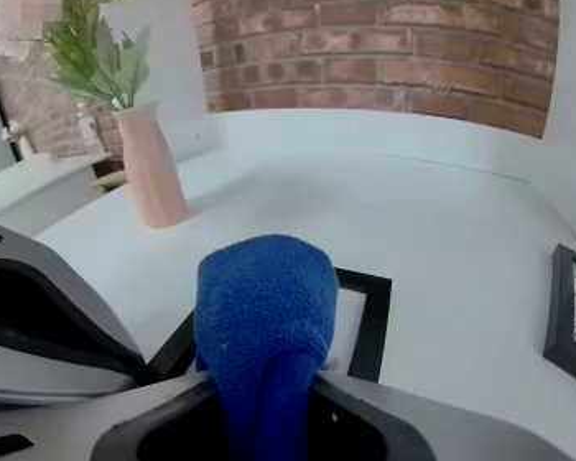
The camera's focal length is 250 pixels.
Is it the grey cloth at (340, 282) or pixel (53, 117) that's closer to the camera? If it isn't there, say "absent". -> absent
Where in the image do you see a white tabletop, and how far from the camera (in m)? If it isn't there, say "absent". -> (453, 211), 0.265m
